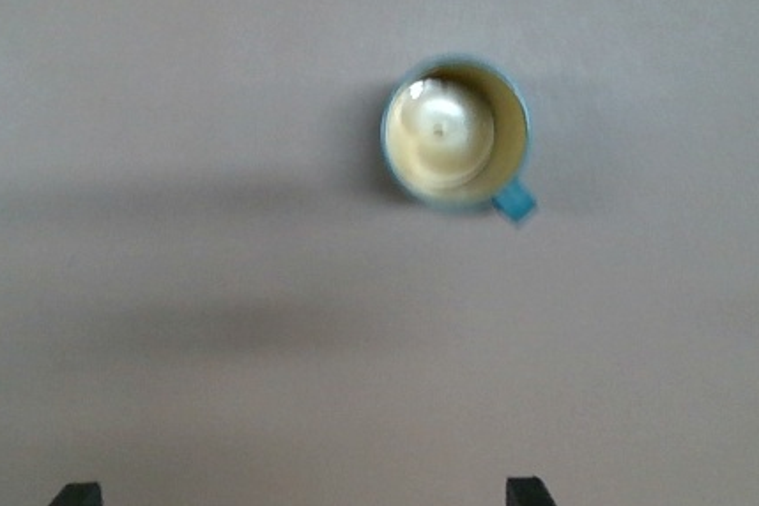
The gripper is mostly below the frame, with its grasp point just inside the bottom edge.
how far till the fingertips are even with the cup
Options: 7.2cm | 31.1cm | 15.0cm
31.1cm
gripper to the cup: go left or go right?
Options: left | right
right
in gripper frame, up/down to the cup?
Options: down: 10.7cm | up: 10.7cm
up: 10.7cm
